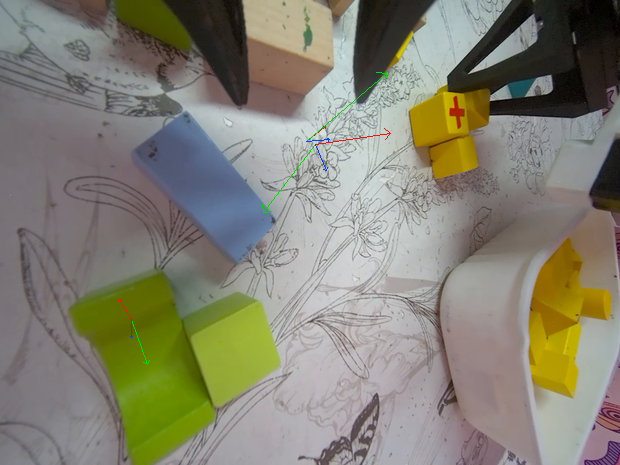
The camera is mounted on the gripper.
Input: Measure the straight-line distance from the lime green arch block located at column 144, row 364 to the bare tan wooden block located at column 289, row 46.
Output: Roughly 5.6 inches.
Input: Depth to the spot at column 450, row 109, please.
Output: 7.7 inches or so.
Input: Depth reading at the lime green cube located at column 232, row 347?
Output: It's roughly 4.0 inches from the lens.
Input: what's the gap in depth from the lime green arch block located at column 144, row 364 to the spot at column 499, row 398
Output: The spot at column 499, row 398 is farther by 3.3 inches.
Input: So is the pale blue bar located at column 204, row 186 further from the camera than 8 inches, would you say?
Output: no
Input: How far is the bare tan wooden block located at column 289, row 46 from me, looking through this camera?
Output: I'd say 4.9 inches.
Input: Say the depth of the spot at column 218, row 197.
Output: The camera is 4.6 inches from the spot at column 218, row 197.
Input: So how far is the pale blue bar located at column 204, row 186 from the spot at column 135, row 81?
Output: About 2.1 inches.
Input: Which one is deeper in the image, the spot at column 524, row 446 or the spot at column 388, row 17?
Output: The spot at column 524, row 446 is deeper.
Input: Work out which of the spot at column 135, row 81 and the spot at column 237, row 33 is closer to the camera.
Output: The spot at column 237, row 33, by the look of it.
